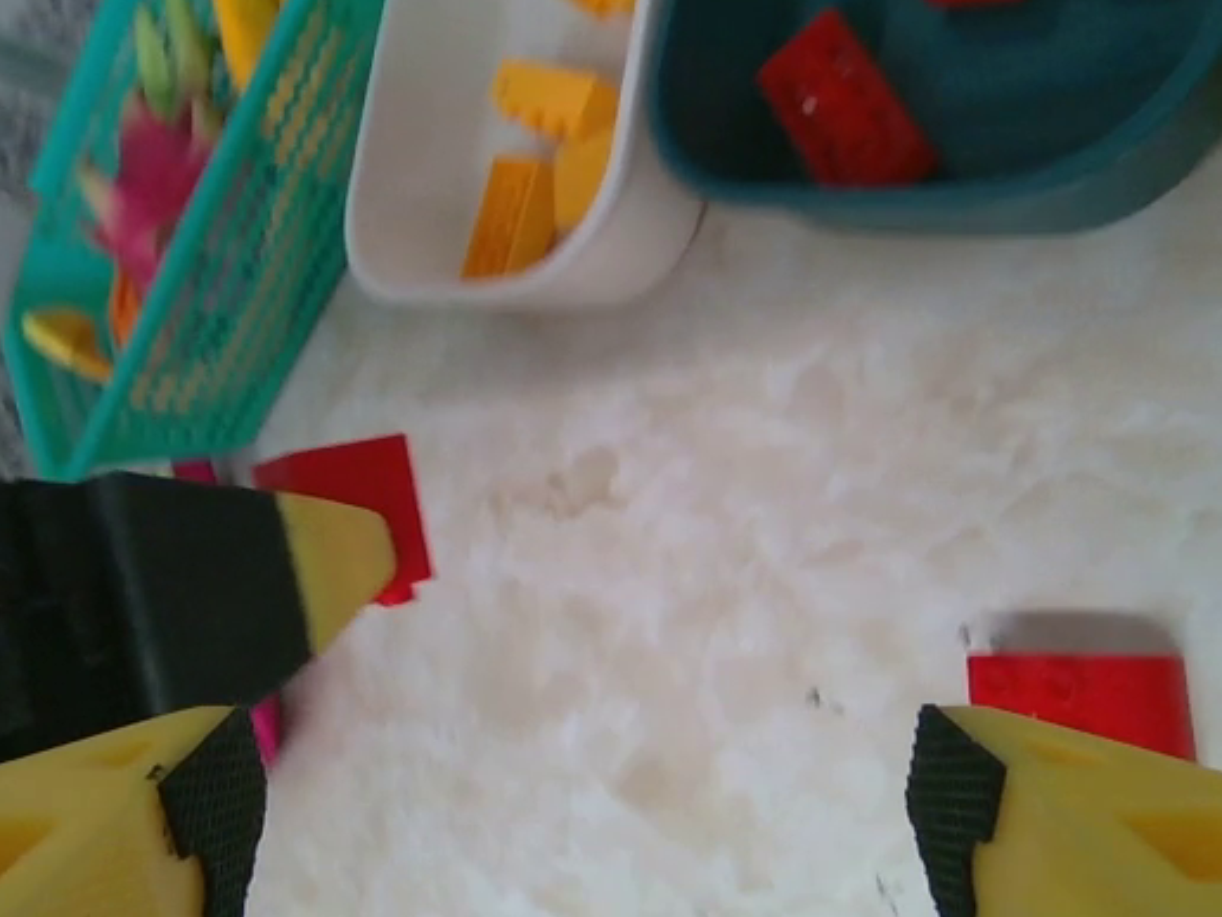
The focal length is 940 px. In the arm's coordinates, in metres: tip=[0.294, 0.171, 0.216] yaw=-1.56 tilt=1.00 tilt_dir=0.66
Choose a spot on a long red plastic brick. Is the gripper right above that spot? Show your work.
Long red plastic brick: pixel (1111, 697)
Where the gripper would land: (1112, 702)
Gap right in the picture ≈ 0.000 m
Gap up in the picture ≈ 0.001 m
Picture right, in the arm's axes = (cos(yaw), sin(yaw)) = (cos(-1.56), sin(-1.56)) = (0.011, -1.000)
Picture up, in the arm's axes = (-sin(yaw), cos(yaw)) = (1.000, 0.011)
Move = gap right × picture right + gap up × picture up = 0.000 × (0.011, -1.000) + 0.001 × (1.000, 0.011) = (0.001, 0.000) m
Goal = tip + move = (0.294, 0.171) + (0.001, 0.000) = (0.295, 0.171) m
Distance to move = √(0.001² + 0.000²) = 0.001 m
Lined up (within 0.02 m)? 0.001 < 0.02, so yes
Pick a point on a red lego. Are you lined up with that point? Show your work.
Red lego: pixel (832, 100)
Where the gripper would land: (1112, 702)
Gap right in the picture ≈ -0.052 m
Gap up in the picture ≈ 0.187 m
Picture right, in the arm's axes = (cos(yaw), sin(yaw)) = (cos(-1.56), sin(-1.56)) = (0.011, -1.000)
Picture up, in the arm's axes = (-sin(yaw), cos(yaw)) = (1.000, 0.011)
Move = gap right × picture right + gap up × picture up = -0.052 × (0.011, -1.000) + 0.187 × (1.000, 0.011) = (0.186, 0.054) m
Goal = tip + move = (0.294, 0.171) + (0.186, 0.054) = (0.480, 0.225) m
Distance to move = √(0.186² + 0.054²) = 0.194 m
Lined up (within 0.02 m)? 0.194 ≥ 0.02, so no
